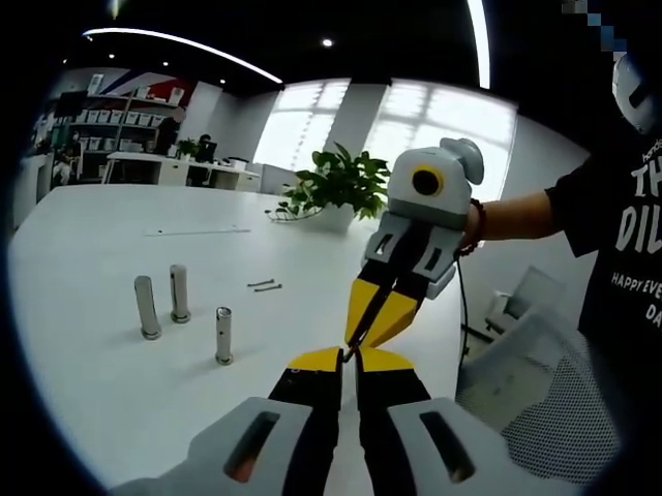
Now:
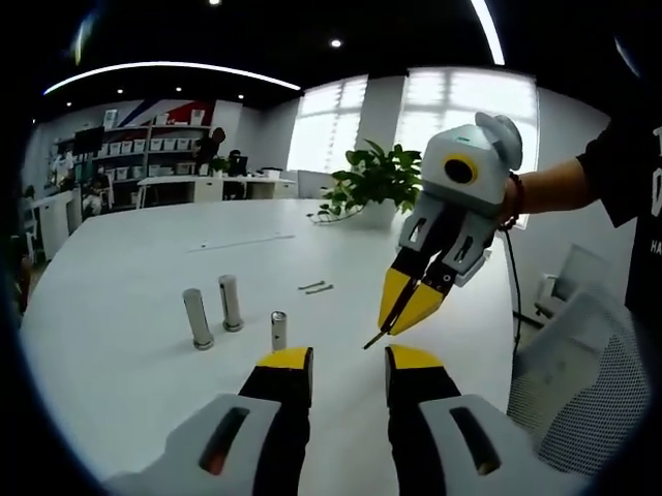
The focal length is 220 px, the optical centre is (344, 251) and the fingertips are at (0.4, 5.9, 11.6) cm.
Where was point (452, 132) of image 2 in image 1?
[424, 149]
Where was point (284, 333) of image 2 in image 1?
[229, 329]
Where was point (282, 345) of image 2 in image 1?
[228, 342]
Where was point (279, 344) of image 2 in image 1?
[224, 340]
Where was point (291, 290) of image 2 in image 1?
[240, 286]
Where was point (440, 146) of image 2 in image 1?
[411, 160]
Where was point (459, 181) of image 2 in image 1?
[427, 193]
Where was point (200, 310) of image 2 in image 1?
[149, 298]
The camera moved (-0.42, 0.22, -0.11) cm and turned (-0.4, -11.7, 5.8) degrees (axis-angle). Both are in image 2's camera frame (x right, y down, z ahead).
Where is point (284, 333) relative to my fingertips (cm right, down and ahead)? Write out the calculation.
In image 1: (229, 329)
Lens distortion: too large to triangulate
Depth ≈ 18.0 cm
Right of the camera ≈ -5.2 cm
Down from the camera ≈ 7.2 cm
Offset = (right, down, depth) - fingertips = (-5.2, 7.2, 18.0) - (0.4, 5.9, 11.6) = (-5.6, 1.3, 6.4) cm
Is that point where the fingertips would close? no
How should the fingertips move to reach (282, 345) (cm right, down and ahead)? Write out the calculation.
In image 1: (228, 342)
Lens distortion: too large to triangulate
Depth ≈ 18.3 cm
Right of the camera ≈ -5.6 cm
Down from the camera ≈ 8.6 cm
Offset = (right, down, depth) - fingertips = (-5.6, 8.6, 18.3) - (0.4, 5.9, 11.6) = (-6.0, 2.7, 6.7) cm
Is that point where the fingertips would close? no
